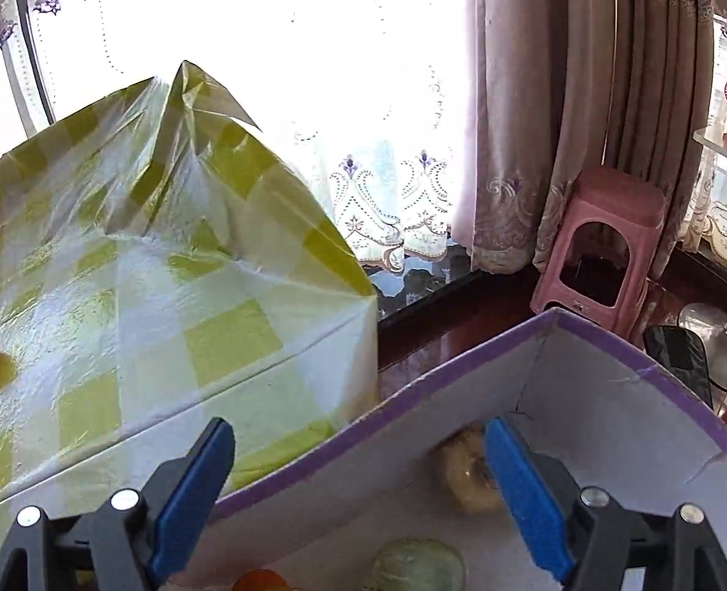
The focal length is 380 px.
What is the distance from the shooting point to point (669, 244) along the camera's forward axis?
1053mm

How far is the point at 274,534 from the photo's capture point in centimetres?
18.2

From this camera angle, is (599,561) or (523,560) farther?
(523,560)

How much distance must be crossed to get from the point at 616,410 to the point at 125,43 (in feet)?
2.72

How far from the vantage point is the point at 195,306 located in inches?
10.18

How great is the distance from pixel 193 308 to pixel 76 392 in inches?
4.39

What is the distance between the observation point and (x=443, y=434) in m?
0.23

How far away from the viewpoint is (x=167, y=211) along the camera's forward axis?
0.33 metres

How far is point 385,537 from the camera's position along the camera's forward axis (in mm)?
222

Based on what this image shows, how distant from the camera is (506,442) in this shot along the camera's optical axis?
9.4 centimetres

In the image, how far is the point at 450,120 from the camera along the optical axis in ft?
2.99

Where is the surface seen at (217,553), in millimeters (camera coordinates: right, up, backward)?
(-80, -139, -159)

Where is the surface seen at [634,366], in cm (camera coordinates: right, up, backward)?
(16.7, -4.0, -18.5)

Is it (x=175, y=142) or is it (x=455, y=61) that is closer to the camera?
(x=175, y=142)

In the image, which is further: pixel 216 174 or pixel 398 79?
pixel 398 79

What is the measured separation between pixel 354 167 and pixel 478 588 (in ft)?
3.08

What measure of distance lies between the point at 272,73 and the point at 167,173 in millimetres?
478

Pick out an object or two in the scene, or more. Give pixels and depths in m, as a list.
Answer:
- box (669, 385): 0.166 m
